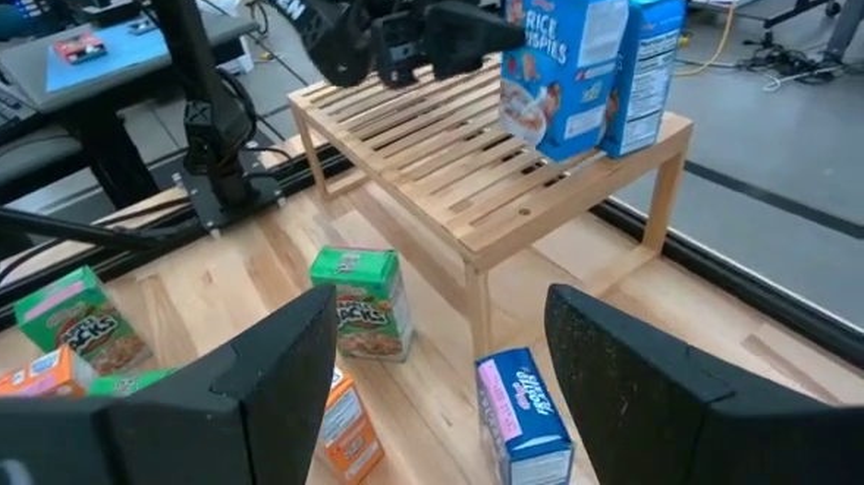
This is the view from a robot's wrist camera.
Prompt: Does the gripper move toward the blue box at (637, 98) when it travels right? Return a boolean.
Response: True

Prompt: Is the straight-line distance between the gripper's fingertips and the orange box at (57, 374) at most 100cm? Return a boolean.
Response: True

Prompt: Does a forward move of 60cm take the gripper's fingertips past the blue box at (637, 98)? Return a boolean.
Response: True

